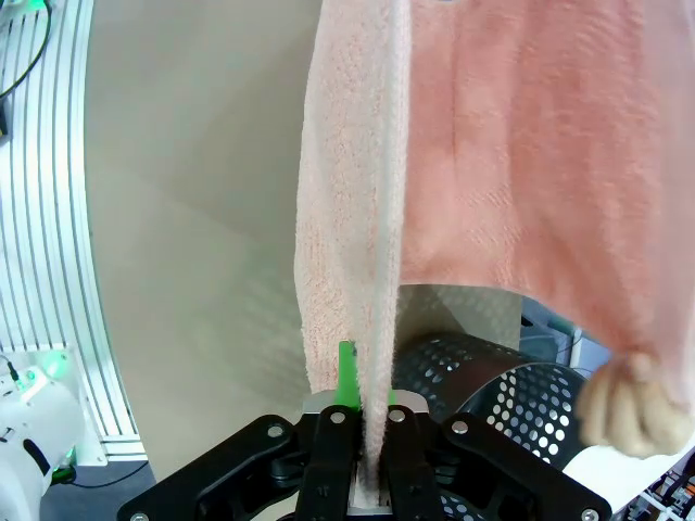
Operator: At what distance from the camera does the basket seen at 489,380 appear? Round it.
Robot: Looks like 0.36 metres.
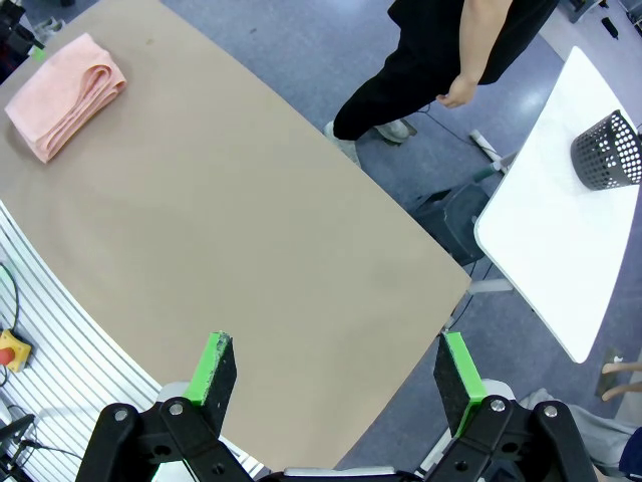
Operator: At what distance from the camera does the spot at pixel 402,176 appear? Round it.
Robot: Looks like 1.83 metres.
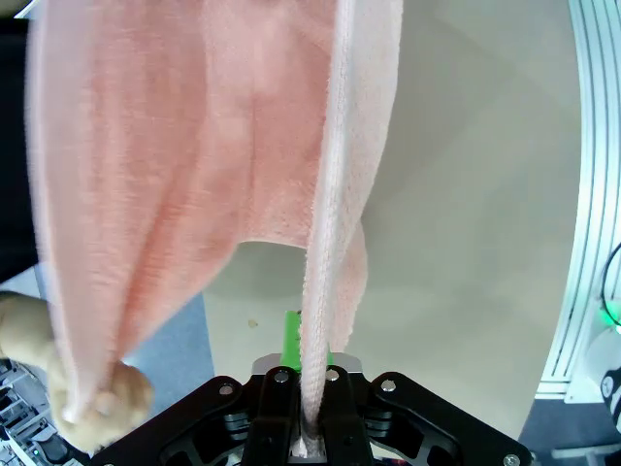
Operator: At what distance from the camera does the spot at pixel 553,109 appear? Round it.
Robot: Looks like 0.36 metres.
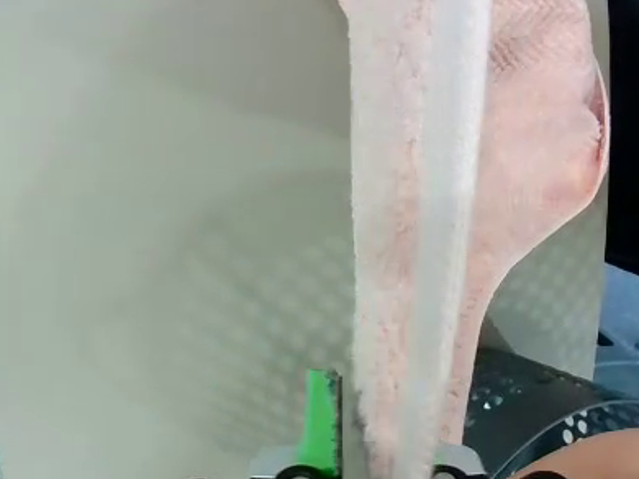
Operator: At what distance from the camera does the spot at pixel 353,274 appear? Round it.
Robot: Looks like 0.50 metres.
